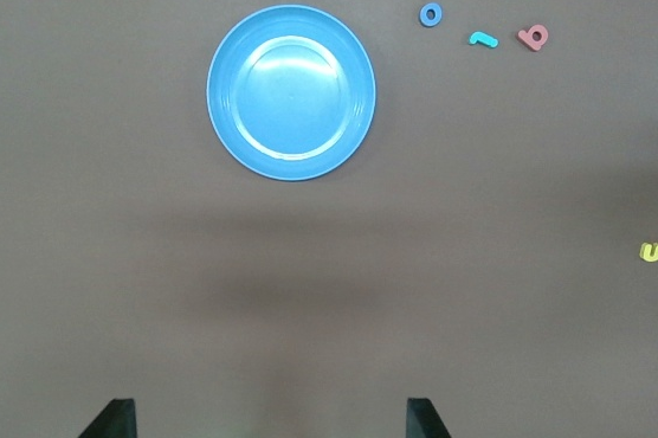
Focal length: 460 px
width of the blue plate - 0.199 m
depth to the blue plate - 0.547 m
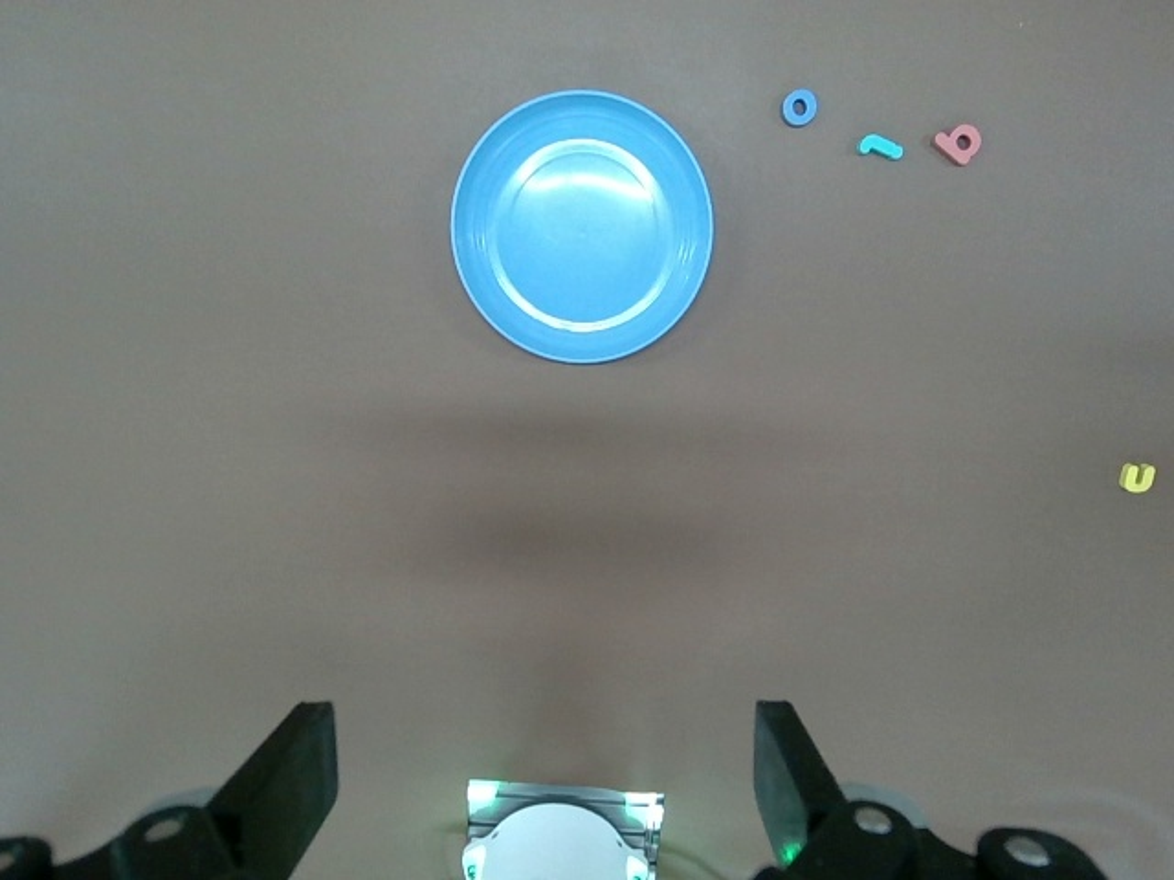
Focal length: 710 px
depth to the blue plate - 0.546 m
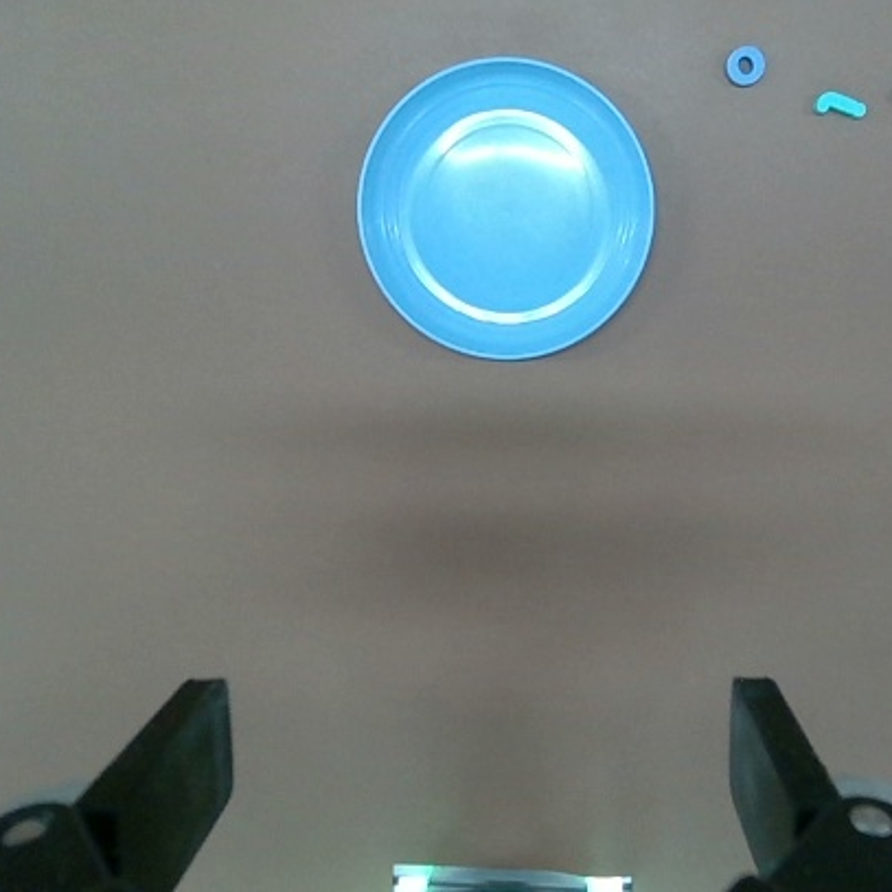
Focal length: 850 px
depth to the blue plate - 0.582 m
